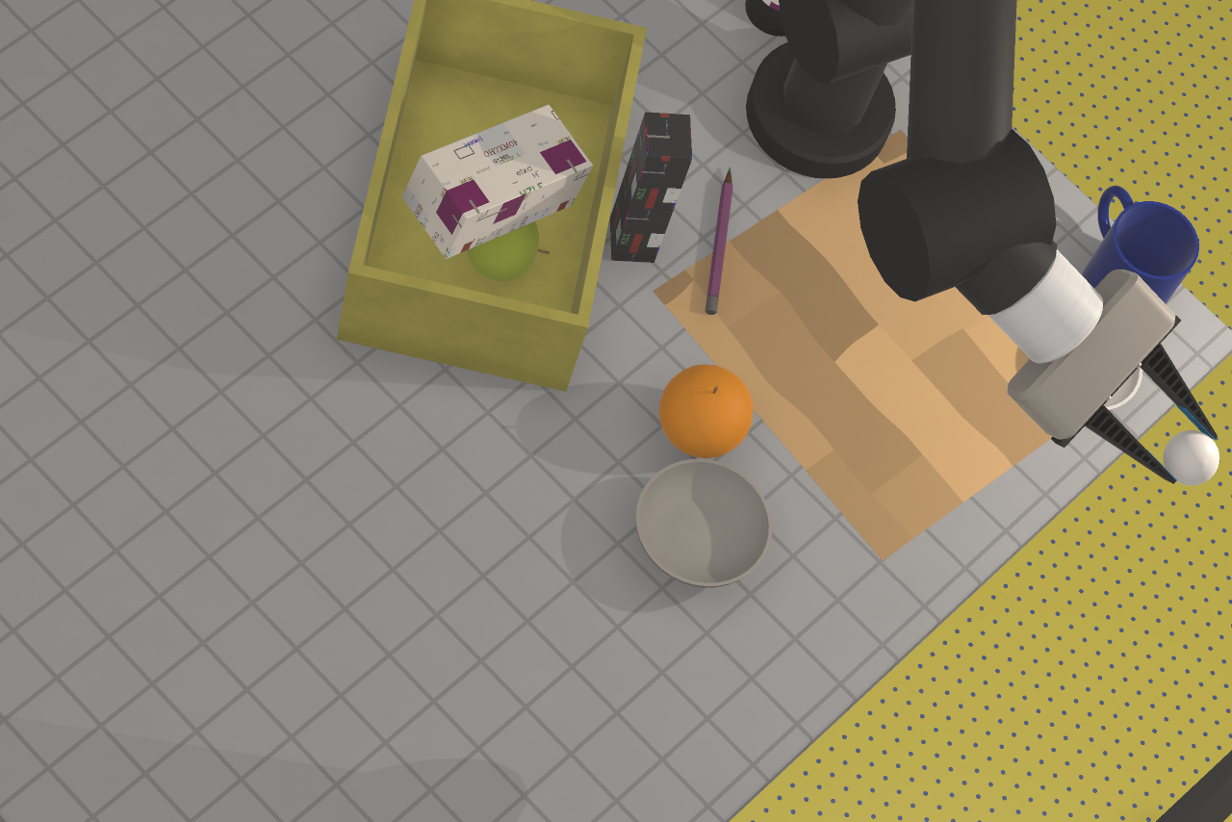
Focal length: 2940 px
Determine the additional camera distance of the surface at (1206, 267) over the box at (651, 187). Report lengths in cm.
Roughly 121 cm farther from the camera.
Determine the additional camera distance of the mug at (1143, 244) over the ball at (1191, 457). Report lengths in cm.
Roughly 39 cm farther from the camera.
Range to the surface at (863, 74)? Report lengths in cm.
Looks like 253 cm.
